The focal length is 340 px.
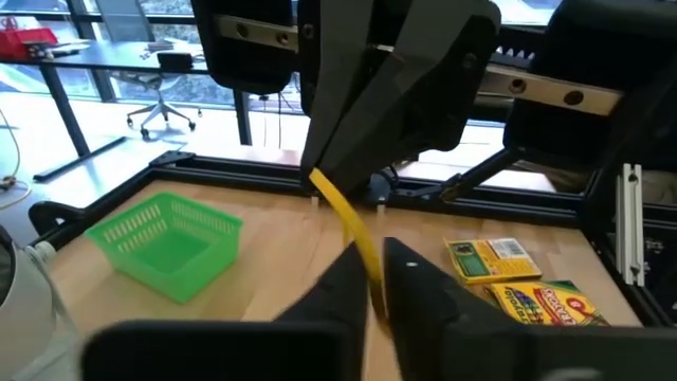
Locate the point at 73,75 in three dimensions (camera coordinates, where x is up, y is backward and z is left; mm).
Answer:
(1145, -3279, 2596)

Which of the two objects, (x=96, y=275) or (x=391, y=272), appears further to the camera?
(x=96, y=275)

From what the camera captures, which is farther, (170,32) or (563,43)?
(170,32)

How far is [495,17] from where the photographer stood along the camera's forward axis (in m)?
0.11

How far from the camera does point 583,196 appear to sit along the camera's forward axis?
1.654 feet

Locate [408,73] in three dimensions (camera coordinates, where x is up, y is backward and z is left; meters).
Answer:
(0.038, -0.107, -0.021)

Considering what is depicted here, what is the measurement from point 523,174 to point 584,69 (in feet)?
1.90

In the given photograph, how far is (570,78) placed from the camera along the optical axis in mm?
125

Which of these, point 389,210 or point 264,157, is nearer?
point 389,210

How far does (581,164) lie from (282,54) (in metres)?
0.14

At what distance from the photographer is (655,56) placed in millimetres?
110

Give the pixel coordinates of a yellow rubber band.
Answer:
(344,216)

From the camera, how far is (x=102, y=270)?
1.391 ft

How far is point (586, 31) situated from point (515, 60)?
2.3cm

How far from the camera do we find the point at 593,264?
1.460 feet

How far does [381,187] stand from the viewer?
0.56m

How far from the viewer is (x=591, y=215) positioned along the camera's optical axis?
19.29 inches

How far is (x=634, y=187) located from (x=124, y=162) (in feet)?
9.50
